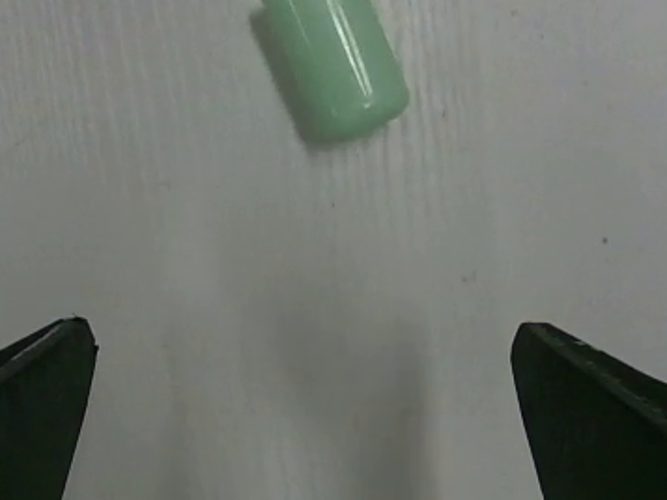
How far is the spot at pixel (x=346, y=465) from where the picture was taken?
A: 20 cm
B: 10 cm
A
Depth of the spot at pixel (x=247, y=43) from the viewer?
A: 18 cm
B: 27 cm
A
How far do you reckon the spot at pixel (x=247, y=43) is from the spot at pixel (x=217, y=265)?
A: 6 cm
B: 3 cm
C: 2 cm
A
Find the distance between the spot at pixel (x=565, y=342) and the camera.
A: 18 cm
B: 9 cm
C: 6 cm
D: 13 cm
D
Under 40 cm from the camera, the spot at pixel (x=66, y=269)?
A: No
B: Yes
B
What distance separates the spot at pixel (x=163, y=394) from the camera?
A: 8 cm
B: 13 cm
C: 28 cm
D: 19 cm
D
